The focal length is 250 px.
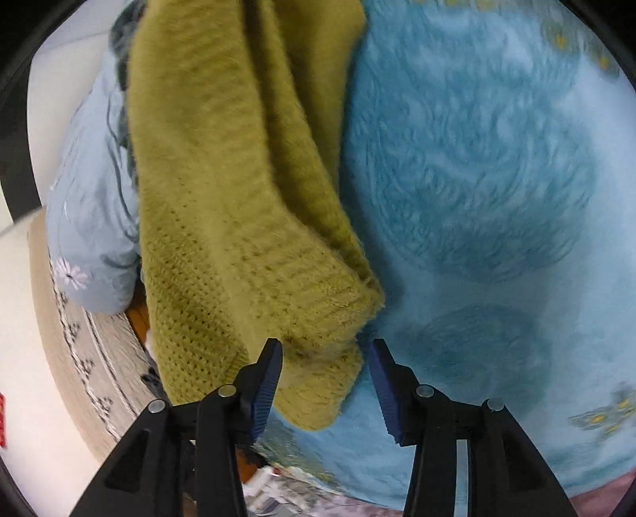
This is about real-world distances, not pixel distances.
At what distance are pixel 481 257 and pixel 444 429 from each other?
6.4 cm

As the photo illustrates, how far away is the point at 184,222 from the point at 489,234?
0.160 meters

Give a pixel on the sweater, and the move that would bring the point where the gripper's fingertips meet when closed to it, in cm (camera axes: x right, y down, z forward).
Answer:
(238, 179), offset (-3.9, -7.9, -2.8)

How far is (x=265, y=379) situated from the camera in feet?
0.276

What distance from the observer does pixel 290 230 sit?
9.9cm

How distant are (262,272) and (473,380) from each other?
122mm

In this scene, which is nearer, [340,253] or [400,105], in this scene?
[400,105]

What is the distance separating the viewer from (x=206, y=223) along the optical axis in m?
0.124

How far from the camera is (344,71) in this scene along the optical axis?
2.96 inches

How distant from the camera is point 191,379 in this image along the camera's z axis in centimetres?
14.1

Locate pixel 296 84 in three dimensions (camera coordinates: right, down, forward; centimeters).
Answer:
(-1.1, -8.1, 8.1)

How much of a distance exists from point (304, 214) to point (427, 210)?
0.051 meters

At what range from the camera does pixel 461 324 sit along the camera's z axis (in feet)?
0.313

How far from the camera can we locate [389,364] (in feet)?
0.297

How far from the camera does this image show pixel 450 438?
0.162ft

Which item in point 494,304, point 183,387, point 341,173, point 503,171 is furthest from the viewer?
point 183,387

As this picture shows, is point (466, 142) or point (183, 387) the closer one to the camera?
point (466, 142)

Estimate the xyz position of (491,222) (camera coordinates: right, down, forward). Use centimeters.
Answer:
(6.3, -1.8, 7.2)
